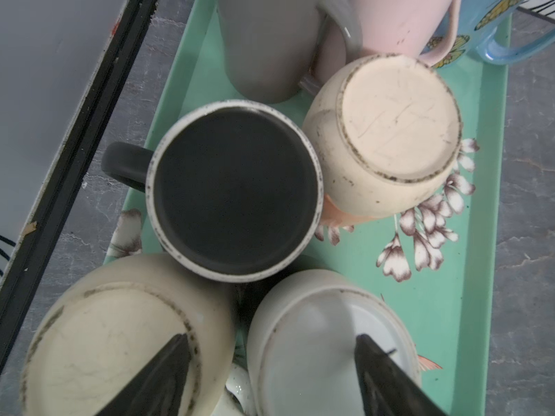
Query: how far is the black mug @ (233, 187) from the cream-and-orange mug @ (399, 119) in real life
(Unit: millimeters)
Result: 92 millimeters
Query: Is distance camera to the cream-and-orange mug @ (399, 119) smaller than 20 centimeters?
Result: Yes
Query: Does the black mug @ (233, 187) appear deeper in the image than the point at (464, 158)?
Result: No
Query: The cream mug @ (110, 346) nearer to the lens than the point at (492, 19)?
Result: Yes
